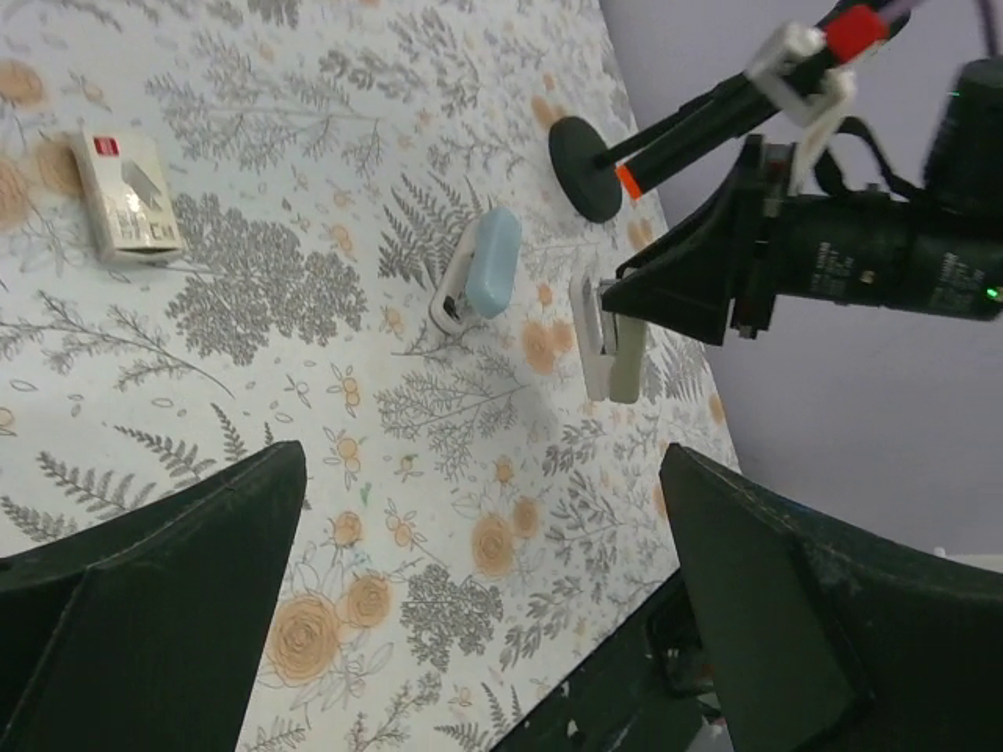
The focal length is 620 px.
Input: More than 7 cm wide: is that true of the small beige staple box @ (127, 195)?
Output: Nope.
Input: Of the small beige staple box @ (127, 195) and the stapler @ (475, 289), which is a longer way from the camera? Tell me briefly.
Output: The stapler.
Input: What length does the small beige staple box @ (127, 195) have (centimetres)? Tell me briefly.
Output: around 5.8 cm
